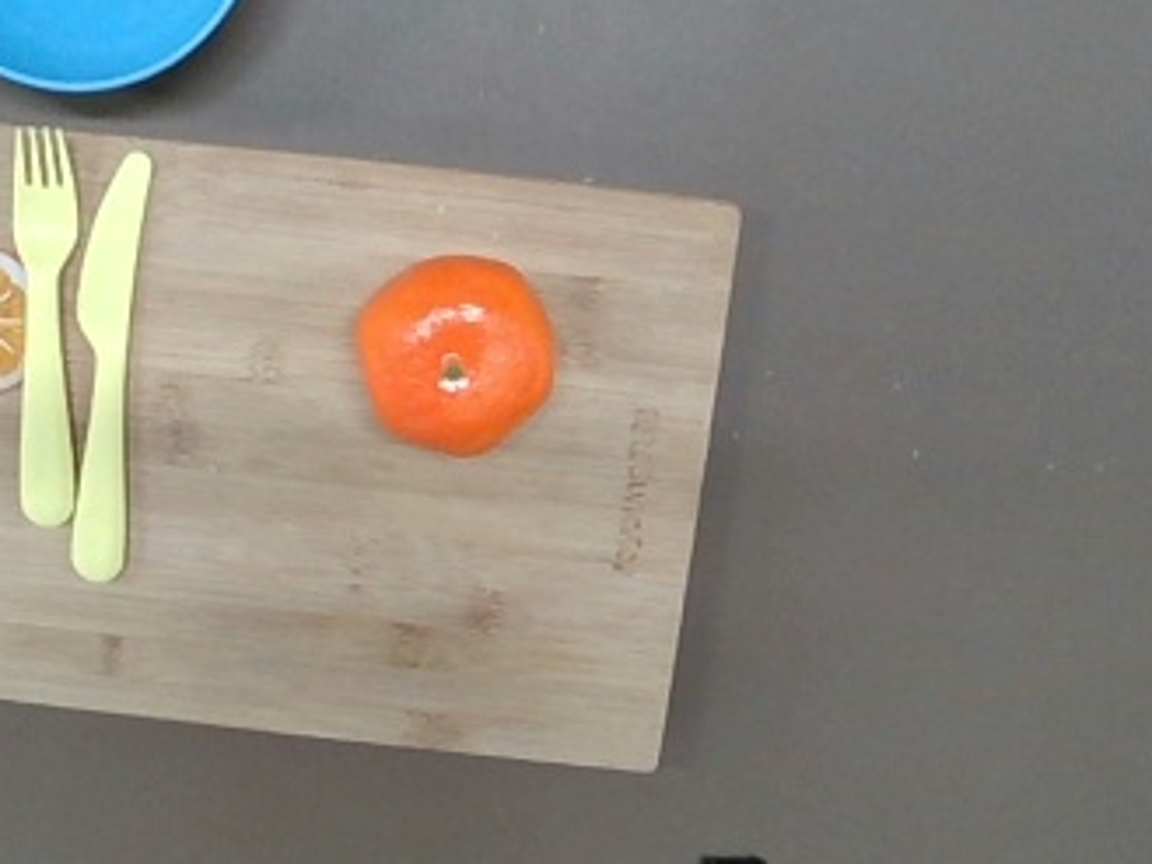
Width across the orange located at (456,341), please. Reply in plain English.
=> The breadth of the orange located at (456,341) is about 7.0 cm.
